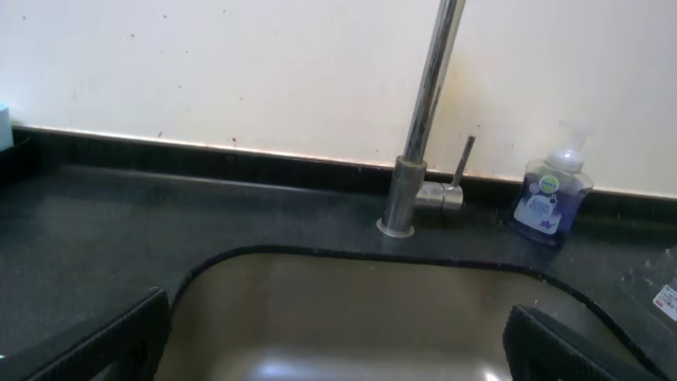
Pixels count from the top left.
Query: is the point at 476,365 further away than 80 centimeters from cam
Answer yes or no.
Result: No.
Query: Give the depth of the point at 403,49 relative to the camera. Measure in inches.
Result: 16.9 inches.
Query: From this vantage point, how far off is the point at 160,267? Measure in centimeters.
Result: 33.0 centimeters.
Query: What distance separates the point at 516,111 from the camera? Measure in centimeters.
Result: 47.2 centimeters.
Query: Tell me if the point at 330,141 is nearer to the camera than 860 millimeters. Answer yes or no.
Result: Yes.
